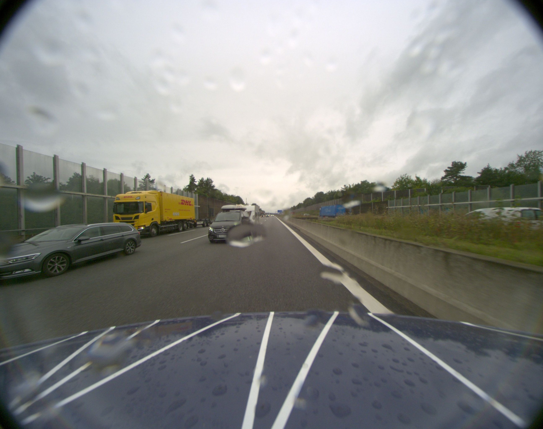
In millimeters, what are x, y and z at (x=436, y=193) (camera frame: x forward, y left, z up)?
(35564, -30477, 4361)

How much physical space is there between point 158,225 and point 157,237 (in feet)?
3.62

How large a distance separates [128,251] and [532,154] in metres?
91.4

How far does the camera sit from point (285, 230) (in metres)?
18.1

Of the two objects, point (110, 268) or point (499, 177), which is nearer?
point (110, 268)

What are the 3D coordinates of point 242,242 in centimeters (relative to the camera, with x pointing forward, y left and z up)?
(1111, 174, -150)

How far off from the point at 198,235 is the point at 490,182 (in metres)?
83.0

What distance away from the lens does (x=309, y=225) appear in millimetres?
12770

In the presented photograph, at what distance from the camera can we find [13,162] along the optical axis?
11.7 m

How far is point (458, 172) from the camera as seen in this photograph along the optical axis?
192ft

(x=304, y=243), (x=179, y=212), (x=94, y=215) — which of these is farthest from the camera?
(x=94, y=215)

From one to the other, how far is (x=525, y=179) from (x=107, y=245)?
293ft

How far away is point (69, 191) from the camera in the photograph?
14854 mm

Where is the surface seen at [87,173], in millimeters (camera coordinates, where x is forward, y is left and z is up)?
(16365, 15879, 3737)

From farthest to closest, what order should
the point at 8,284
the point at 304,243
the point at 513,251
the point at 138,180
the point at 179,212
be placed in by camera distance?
the point at 138,180, the point at 179,212, the point at 304,243, the point at 8,284, the point at 513,251

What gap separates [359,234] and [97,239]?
30.9 feet

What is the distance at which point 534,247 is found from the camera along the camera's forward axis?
3.37 metres

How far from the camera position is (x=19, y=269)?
5.00m

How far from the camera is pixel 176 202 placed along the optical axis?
19695mm

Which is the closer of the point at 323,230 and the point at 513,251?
the point at 513,251

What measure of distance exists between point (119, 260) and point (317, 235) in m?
9.06

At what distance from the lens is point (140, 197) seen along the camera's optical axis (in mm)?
15001

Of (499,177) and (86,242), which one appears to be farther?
(499,177)
